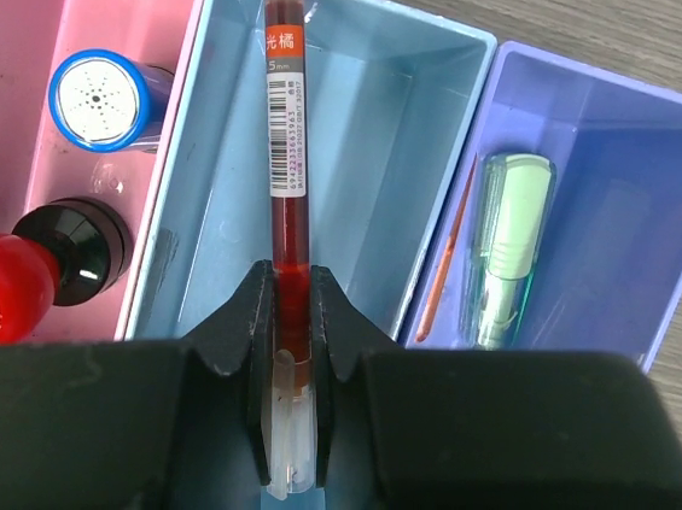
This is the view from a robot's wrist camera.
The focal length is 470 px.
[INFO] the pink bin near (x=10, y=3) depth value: 6.0 inches
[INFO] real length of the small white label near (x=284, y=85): 1.2 inches
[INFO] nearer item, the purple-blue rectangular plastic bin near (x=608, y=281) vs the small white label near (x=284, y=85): the small white label
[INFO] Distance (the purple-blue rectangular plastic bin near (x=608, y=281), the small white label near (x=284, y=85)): 5.0 inches
